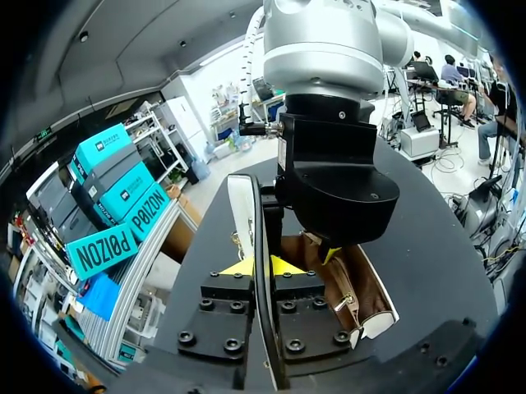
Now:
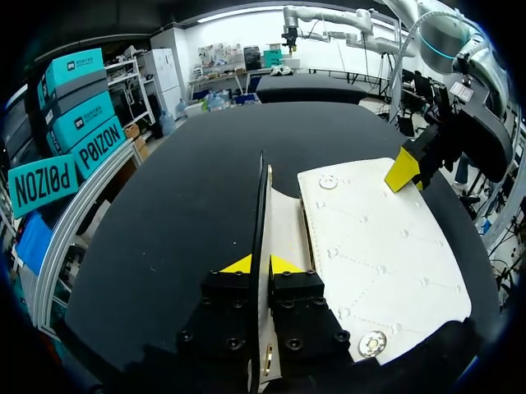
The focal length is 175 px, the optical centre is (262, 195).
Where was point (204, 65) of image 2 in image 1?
[220, 105]
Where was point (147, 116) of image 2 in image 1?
[179, 164]
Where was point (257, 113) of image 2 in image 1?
hidden
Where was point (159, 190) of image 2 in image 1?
[220, 255]
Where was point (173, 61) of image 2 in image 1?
[190, 108]
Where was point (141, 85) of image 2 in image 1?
[166, 137]
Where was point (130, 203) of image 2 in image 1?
[198, 266]
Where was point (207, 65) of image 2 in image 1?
[223, 104]
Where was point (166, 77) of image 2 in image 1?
[187, 124]
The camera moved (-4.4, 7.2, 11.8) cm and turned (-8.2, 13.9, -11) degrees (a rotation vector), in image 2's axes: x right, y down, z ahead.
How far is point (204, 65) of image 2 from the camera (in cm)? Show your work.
Match in image 1: (220, 105)
Lens distortion: too large to triangulate
Depth ≈ 396.5 cm
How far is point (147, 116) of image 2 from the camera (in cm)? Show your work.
Match in image 1: (179, 164)
Lens distortion: too large to triangulate
Depth ≈ 298.4 cm
